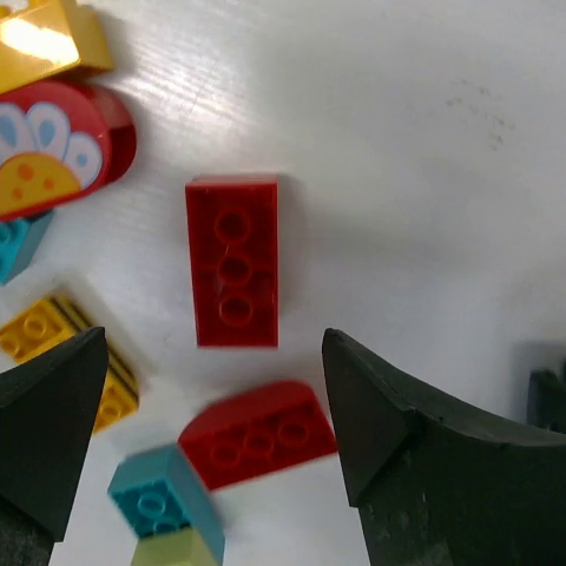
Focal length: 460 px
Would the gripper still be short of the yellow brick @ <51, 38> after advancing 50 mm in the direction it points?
yes
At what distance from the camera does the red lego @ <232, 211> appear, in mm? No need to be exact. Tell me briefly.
160 mm from the camera.
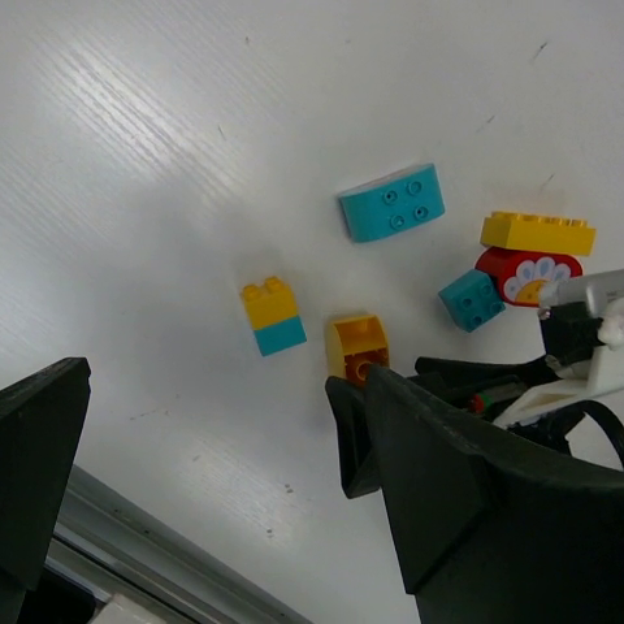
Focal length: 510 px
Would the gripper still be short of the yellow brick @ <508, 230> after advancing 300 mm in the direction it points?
no
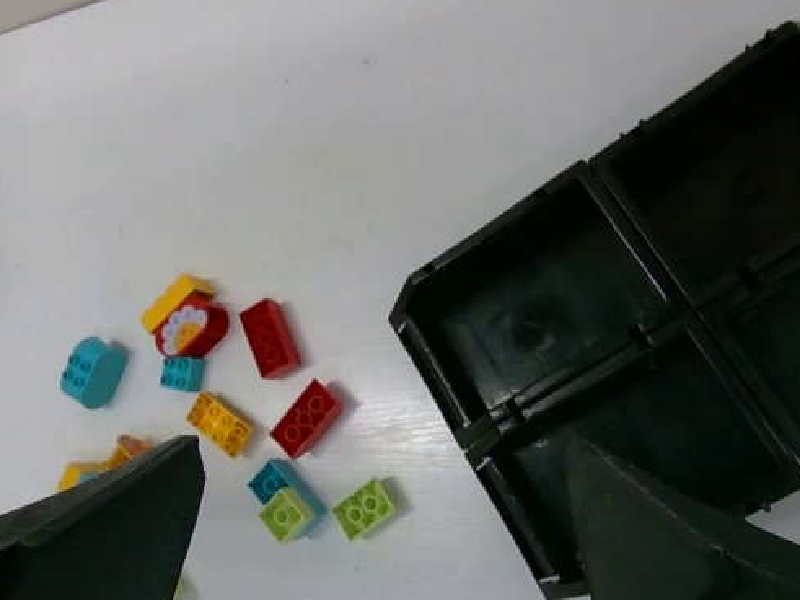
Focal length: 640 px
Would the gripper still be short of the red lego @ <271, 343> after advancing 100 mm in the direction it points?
yes
